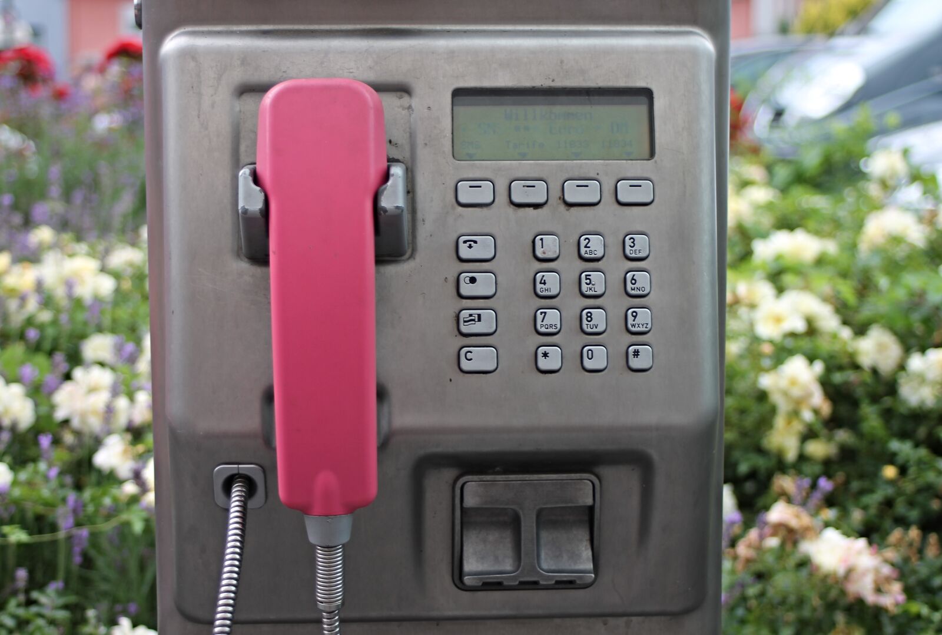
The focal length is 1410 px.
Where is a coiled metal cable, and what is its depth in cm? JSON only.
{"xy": [232, 557], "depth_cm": 64.9}
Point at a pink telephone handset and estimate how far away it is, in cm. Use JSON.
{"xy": [324, 301], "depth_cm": 63.3}
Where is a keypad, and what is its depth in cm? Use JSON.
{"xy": [560, 281], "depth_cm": 67.0}
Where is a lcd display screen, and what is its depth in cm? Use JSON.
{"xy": [551, 124], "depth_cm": 68.1}
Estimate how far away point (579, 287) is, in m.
0.671
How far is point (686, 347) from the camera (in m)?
0.677
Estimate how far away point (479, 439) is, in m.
0.670
